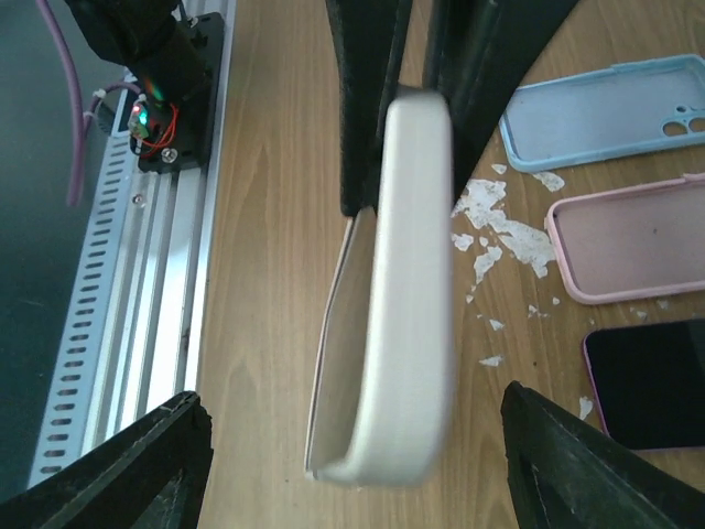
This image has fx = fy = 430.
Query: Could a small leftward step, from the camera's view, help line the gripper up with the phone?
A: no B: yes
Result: A
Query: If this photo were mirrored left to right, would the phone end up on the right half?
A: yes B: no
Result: B
